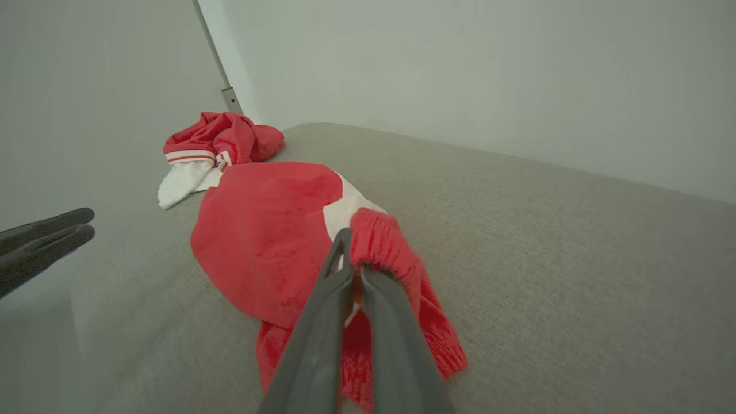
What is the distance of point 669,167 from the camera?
381mm

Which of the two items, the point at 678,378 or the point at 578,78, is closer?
the point at 678,378

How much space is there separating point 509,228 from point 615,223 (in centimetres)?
8.8

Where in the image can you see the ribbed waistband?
(384,241)

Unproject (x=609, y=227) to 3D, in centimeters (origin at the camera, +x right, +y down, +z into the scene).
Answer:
(19.9, -0.1, 22.9)

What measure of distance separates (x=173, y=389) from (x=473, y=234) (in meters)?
0.255

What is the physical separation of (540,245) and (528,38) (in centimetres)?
38.6

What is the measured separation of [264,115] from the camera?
3.636 feet

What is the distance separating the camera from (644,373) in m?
0.141

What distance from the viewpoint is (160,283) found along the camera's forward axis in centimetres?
27.2

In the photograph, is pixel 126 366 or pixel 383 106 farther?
pixel 383 106

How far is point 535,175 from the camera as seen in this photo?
312 mm

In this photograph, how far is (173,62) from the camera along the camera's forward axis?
92.0 cm

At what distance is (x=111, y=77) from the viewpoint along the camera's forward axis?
800 mm

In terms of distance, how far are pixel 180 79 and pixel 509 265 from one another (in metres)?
1.194

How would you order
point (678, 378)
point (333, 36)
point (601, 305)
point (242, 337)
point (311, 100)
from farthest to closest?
1. point (311, 100)
2. point (333, 36)
3. point (242, 337)
4. point (601, 305)
5. point (678, 378)

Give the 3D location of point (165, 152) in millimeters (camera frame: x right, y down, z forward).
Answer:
(-312, -118, 424)

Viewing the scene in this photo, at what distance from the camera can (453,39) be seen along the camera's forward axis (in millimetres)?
502
